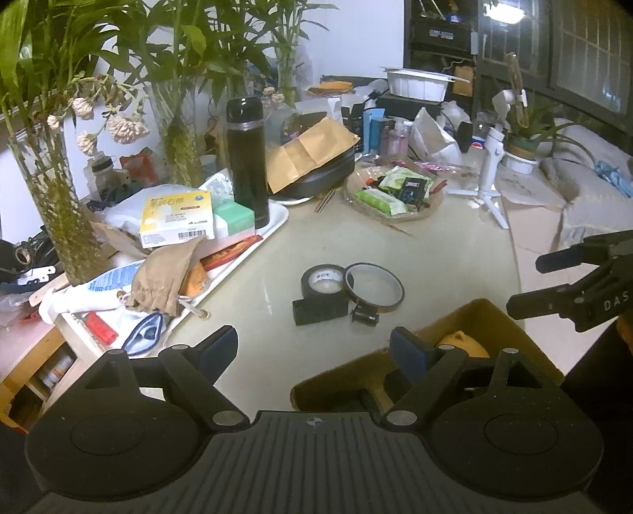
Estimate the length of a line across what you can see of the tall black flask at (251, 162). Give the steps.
Actual size: about 6.3 cm
Endpoints: (228, 164), (265, 162)
Apparent size = sqrt((265 - 228)^2 + (164 - 162)^2) = 37 px
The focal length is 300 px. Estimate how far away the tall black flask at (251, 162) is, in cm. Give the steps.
Depth = focal length * actual size / apparent size = 300 * 6.3 / 37 = 51.1 cm
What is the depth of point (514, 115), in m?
0.502
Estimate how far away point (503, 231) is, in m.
0.548
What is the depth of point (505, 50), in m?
1.396
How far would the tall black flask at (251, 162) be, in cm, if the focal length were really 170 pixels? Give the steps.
Depth = focal length * actual size / apparent size = 170 * 6.3 / 37 = 28.9 cm
